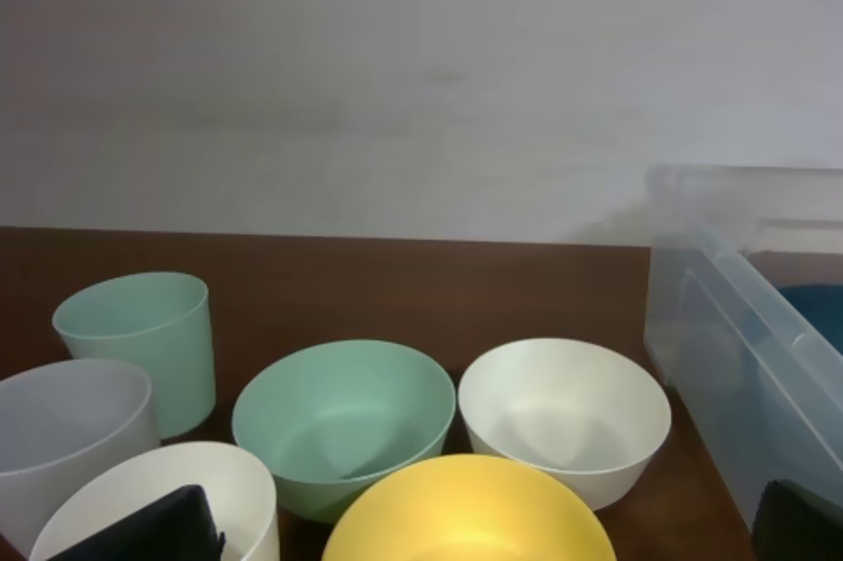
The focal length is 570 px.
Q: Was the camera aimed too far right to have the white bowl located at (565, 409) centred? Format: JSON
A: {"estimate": "no"}
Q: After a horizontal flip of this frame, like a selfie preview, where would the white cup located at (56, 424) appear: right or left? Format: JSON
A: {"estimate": "right"}
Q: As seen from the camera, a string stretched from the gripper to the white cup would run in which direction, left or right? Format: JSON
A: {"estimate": "left"}
